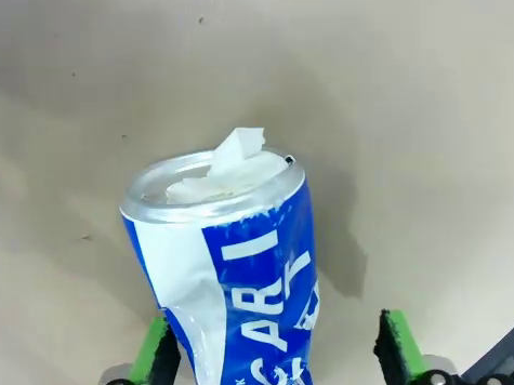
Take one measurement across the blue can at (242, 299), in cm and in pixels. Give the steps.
Physical size: about 4.7 cm
Edges: (159, 306), (318, 293)
Size in pixels = sqrt((318 - 159)^2 + (306 - 293)^2) = 160 px
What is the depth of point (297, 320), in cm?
11.1
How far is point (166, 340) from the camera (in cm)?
12.8
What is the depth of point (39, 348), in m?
0.162
